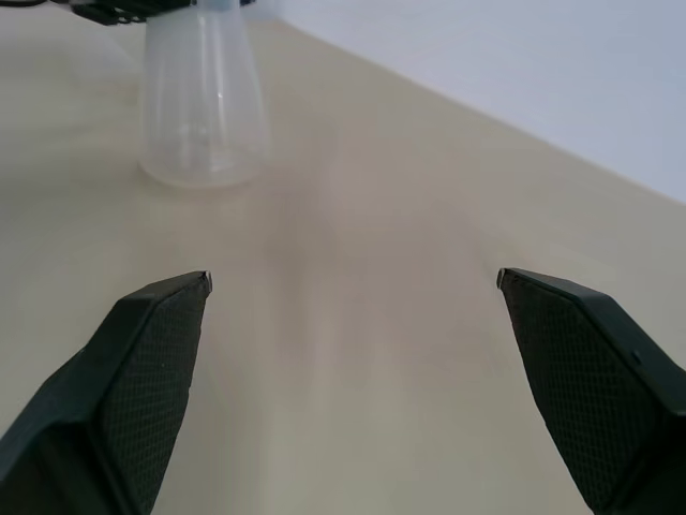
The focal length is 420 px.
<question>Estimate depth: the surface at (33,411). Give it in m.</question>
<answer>I'd say 0.055 meters.</answer>
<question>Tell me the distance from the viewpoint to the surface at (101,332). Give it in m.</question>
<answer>About 0.065 meters.</answer>
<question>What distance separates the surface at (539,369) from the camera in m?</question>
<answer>It's 0.083 meters away.</answer>
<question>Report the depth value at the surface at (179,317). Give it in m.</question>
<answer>0.081 meters.</answer>
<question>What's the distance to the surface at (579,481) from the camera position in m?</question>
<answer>Estimated at 0.070 meters.</answer>
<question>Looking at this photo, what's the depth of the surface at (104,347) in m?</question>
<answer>I'd estimate 0.063 meters.</answer>
